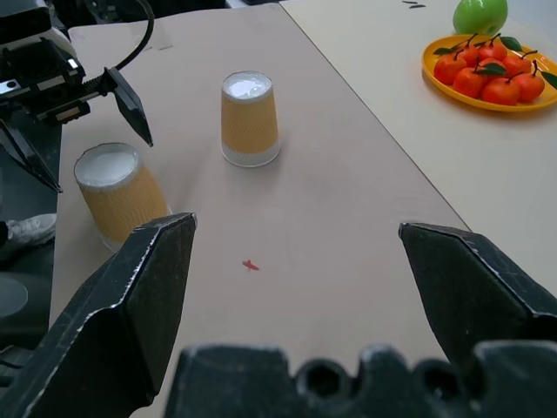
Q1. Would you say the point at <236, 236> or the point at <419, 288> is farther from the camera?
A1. the point at <236, 236>

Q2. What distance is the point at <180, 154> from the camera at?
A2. approximately 15.9 inches

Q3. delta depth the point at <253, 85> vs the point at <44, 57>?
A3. approximately 3.4 inches

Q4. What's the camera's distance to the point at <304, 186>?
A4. approximately 14.8 inches

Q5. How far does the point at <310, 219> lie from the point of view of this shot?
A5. approximately 13.8 inches

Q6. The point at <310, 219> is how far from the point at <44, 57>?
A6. approximately 10.3 inches

